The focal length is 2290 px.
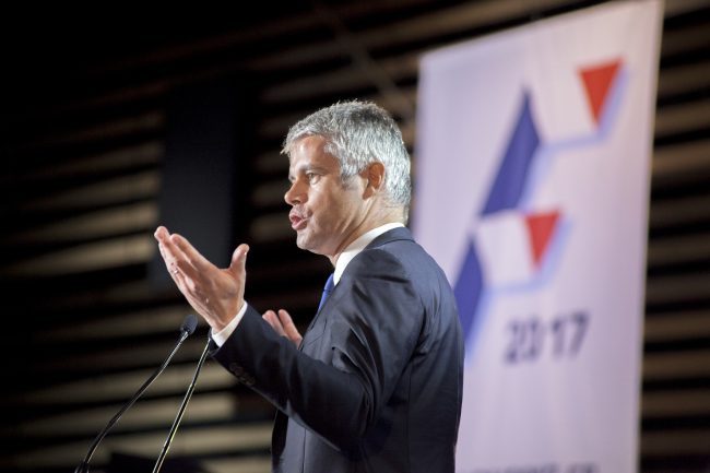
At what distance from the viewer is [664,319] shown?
10.7 m

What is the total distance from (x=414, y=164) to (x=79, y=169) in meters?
3.93

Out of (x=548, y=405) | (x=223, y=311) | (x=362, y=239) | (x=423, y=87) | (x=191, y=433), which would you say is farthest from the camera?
(x=191, y=433)

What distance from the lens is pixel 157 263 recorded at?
45.9 ft

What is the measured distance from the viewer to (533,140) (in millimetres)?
9961

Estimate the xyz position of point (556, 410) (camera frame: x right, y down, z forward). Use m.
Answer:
(0.80, 0.69, 9.07)

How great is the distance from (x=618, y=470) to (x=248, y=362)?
456 centimetres

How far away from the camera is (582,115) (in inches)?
380

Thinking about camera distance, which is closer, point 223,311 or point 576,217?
point 223,311

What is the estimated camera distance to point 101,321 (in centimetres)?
1493

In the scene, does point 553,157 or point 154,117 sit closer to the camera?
point 553,157

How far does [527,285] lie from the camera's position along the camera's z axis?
962cm

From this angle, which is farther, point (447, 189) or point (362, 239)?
point (447, 189)

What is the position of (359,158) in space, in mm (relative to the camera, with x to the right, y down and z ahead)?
(11, -180, 5309)

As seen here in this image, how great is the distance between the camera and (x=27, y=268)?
15789 mm

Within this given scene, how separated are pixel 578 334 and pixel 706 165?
1.90 metres

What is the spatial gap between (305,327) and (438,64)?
2.74 metres

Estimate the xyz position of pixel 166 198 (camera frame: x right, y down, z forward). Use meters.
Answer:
(-1.15, -0.23, 14.00)

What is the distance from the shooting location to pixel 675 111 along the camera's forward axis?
1099 centimetres

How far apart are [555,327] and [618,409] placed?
0.65 metres

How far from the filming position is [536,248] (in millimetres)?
9547

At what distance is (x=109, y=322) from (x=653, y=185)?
5.05m

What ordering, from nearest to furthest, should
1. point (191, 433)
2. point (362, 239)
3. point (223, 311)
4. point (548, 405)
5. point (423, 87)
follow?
point (223, 311)
point (362, 239)
point (548, 405)
point (423, 87)
point (191, 433)
